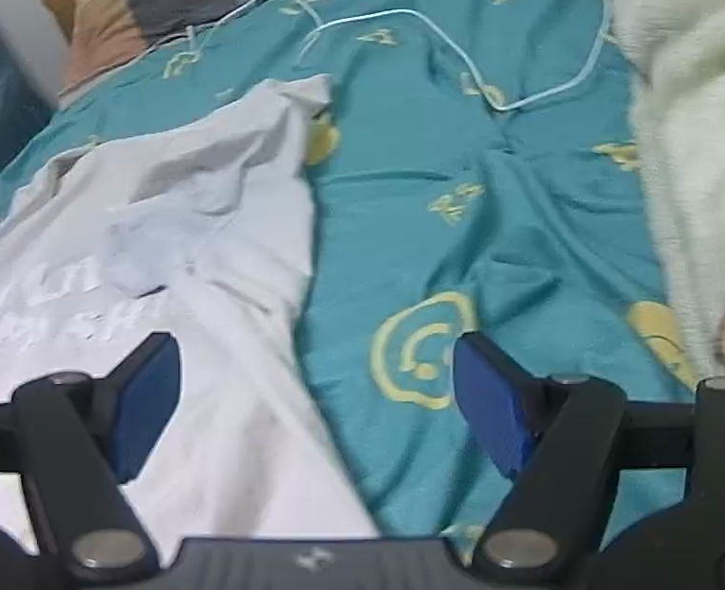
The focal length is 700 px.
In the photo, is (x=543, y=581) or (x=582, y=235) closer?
(x=543, y=581)

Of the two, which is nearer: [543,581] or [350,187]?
[543,581]

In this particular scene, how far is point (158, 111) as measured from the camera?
2.690 ft

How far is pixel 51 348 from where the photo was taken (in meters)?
0.535

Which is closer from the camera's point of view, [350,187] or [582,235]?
[582,235]

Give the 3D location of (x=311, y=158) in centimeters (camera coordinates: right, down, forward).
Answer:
(-4.5, -12.1, 61.8)

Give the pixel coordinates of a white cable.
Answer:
[474,73]

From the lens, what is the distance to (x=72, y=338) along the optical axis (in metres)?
0.533

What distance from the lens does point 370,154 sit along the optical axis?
59.3 cm

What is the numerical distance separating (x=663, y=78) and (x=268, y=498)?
313mm

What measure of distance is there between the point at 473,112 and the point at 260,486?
377 millimetres

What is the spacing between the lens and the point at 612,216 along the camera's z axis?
1.511 feet

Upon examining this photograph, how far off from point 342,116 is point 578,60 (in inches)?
8.95

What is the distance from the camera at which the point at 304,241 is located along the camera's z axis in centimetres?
51.0

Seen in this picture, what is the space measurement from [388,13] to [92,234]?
1.407ft

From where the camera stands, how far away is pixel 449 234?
47.4cm

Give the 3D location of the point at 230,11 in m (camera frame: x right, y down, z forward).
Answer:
(-0.192, -0.410, 0.959)

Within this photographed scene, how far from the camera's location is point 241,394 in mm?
425
